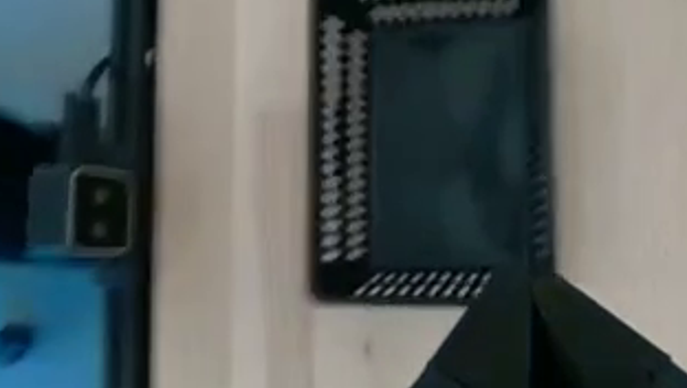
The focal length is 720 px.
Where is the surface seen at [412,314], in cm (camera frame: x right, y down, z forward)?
(3.7, 6.2, 37.3)

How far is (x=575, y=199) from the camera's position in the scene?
348mm

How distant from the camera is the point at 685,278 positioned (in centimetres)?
32.8

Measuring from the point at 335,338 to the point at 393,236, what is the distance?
0.204ft

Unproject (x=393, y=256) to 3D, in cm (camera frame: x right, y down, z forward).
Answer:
(2.7, 3.3, 37.8)

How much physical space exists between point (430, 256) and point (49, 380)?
50.68 inches

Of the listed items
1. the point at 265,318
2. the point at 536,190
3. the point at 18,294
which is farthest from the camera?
the point at 18,294

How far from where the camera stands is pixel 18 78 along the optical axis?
154.0 cm

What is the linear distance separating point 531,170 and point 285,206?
5.57 inches

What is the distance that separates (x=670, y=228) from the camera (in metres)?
0.332

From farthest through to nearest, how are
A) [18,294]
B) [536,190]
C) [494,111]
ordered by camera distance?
1. [18,294]
2. [494,111]
3. [536,190]

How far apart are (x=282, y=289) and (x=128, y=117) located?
5.31 inches

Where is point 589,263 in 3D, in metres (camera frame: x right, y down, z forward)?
(0.122, 0.035, 0.344)

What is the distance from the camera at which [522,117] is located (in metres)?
0.359

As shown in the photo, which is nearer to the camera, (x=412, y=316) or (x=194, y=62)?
(x=412, y=316)

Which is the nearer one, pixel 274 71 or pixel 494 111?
pixel 494 111

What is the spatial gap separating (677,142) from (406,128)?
0.139 metres

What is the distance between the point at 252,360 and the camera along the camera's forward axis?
0.403m

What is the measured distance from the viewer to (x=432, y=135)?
14.79 inches

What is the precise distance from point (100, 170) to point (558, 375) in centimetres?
35.3

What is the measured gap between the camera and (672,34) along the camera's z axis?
0.337m

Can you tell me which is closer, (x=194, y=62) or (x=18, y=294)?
(x=194, y=62)

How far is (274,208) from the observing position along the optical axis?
0.405 metres
